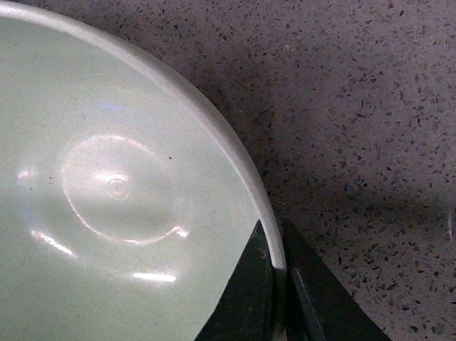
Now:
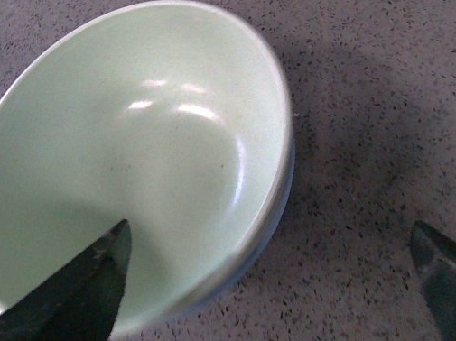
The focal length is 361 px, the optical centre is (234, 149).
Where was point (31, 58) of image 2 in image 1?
out of view
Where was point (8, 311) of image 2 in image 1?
on the gripper
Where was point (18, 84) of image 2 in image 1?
out of view
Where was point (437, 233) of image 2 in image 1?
on the gripper
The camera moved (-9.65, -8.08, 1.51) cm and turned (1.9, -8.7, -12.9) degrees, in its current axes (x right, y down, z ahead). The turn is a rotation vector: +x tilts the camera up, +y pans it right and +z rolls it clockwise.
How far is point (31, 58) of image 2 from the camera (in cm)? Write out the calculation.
Same point in image 1: out of view, so can't triangulate
Estimated depth ≈ 25.6 cm
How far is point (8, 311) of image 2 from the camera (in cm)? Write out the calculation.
Same point in image 1: it moves with the camera, so can't triangulate
Estimated depth ≈ 6.6 cm
